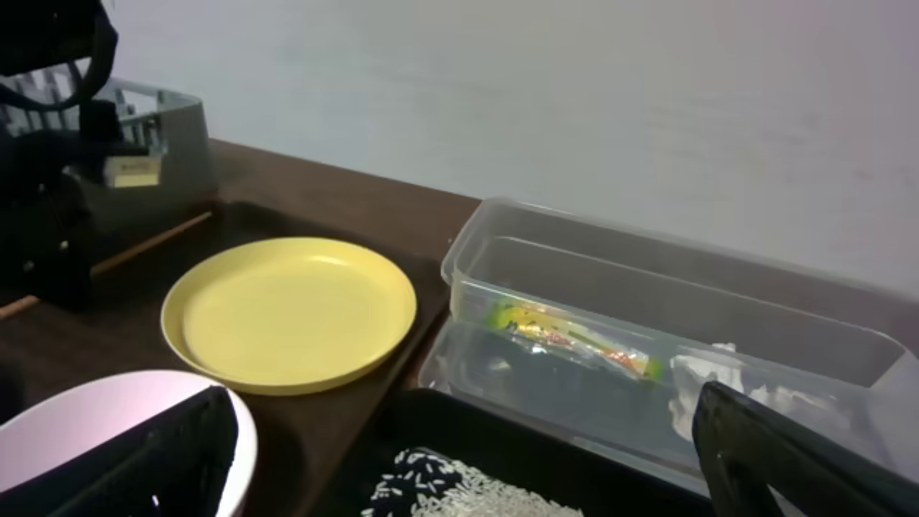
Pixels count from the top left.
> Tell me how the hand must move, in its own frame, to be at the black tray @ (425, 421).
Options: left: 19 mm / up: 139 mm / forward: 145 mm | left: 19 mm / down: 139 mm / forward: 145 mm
left: 19 mm / down: 139 mm / forward: 145 mm
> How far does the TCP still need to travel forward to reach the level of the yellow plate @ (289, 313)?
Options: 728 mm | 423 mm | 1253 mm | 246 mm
246 mm
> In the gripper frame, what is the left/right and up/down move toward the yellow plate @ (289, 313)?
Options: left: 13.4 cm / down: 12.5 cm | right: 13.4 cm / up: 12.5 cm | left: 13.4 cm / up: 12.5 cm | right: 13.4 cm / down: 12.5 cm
left: 13.4 cm / down: 12.5 cm
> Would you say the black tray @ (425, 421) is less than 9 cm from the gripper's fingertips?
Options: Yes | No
No
